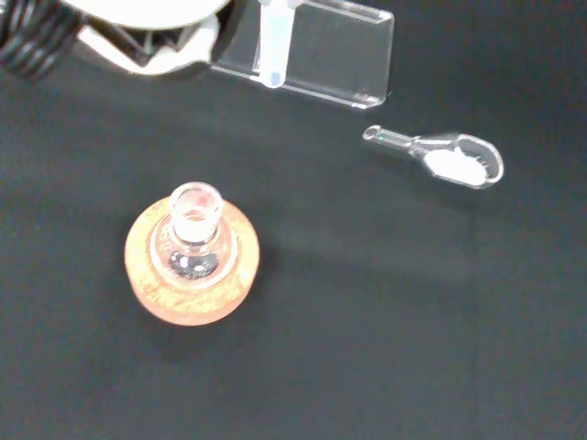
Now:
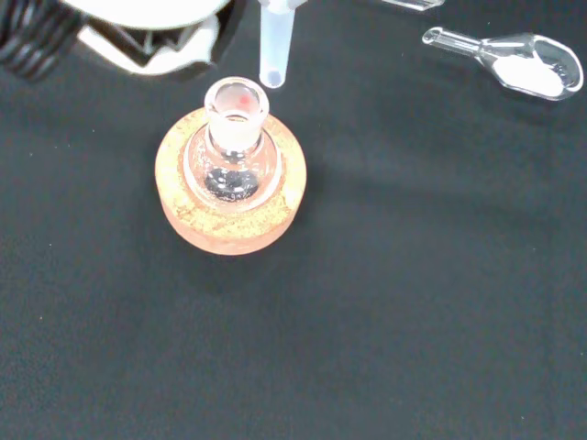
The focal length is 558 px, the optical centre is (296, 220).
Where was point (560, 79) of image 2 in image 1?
[484, 169]
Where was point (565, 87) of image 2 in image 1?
[486, 178]
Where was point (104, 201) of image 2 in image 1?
[79, 276]
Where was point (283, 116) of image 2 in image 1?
[241, 202]
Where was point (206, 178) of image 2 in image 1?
[170, 259]
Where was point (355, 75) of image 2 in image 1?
[306, 164]
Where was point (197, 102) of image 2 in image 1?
[166, 187]
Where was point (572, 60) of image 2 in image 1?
[493, 156]
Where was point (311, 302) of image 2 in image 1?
[261, 368]
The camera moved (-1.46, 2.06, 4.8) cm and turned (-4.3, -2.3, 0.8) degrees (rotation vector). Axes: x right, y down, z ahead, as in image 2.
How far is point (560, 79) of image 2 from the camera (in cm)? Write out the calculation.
Same point in image 1: (484, 169)
Lens distortion: small
Corrected for the turn = (484, 169) rotated by (4.3, 2.3, -0.8) degrees = (510, 122)
Parallax in x = 510 - 560 = -50 px
Pixels from centre = 510 - 296 = 214 px
Depth = (focal length × move right - pixels from centre × move ahead) / parallax = (558 × (-1.46) - 214 × 4.8) / (-50) = (-814.68 - 1027.2) / (-50) = -1841.88 / (-50) = 36.8 cm
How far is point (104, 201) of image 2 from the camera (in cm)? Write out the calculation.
Same point in image 1: (79, 276)
Lens distortion: small
Corrected for the turn = (79, 276) rotated by (4.3, 2.3, -0.8) degrees = (106, 236)
Parallax in y = 236 - 201 = 35 px
Pixels from centre = 236 - 220 = 16 px
Depth = (focal length × move down - pixels from centre × move ahead) / parallax = (558 × 2.06 - 16 × 4.8) / 35 = (1149.48 - 76.8) / 35 = 1072.68 / 35 = 30.6 cm
